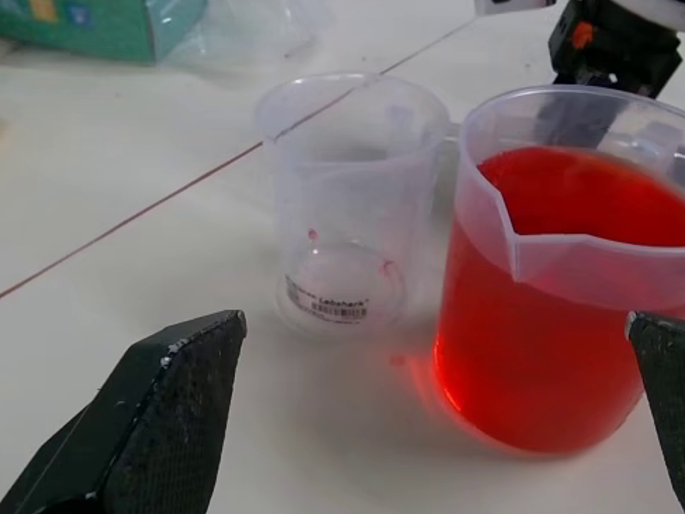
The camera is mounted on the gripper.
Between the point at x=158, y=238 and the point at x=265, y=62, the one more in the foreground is the point at x=158, y=238.
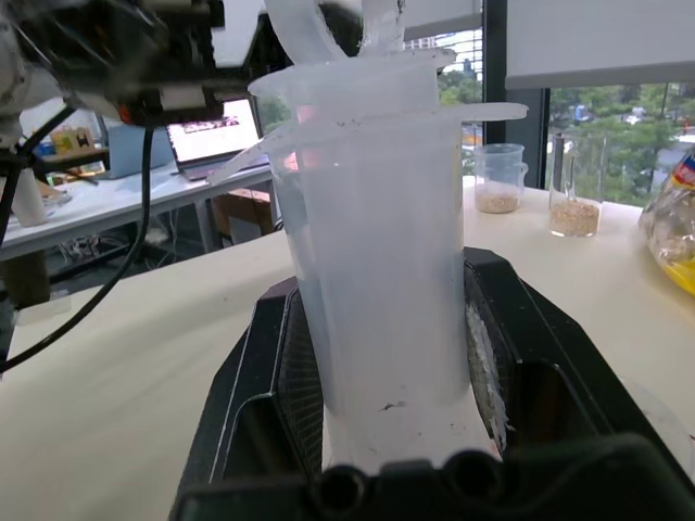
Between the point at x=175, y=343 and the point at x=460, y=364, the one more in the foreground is the point at x=460, y=364.
